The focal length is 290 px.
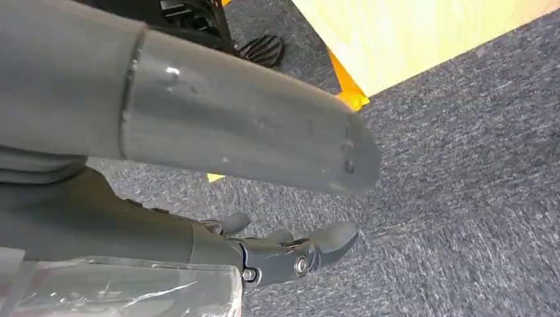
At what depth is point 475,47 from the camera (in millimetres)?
571

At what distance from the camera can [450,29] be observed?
48.4cm

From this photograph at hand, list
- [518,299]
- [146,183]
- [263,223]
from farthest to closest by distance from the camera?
[146,183]
[263,223]
[518,299]

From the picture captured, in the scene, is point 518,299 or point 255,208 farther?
point 255,208

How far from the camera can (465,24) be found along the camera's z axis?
0.48m

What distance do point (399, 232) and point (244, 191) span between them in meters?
0.41

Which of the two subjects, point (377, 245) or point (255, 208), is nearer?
point (377, 245)

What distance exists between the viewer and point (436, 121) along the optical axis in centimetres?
59.4

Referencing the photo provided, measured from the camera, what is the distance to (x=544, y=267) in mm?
497

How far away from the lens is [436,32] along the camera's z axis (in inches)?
19.02

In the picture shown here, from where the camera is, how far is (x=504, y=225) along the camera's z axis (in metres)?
0.53

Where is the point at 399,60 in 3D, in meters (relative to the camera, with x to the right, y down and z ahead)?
(0.227, -0.190, 0.540)

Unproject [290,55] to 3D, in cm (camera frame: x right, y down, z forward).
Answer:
(2.9, -28.8, 78.3)

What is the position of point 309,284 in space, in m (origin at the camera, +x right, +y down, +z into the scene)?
(0.071, 0.303, 0.696)

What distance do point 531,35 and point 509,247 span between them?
0.40 m

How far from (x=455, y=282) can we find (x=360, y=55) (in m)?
0.47

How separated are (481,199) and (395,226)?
0.554 ft

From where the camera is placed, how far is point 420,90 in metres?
0.61

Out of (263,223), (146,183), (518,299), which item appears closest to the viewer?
(518,299)

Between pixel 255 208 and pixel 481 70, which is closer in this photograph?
pixel 481 70

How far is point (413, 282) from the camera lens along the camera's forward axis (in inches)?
23.26

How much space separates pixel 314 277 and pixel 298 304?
0.278 ft

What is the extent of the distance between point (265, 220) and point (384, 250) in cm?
30.7
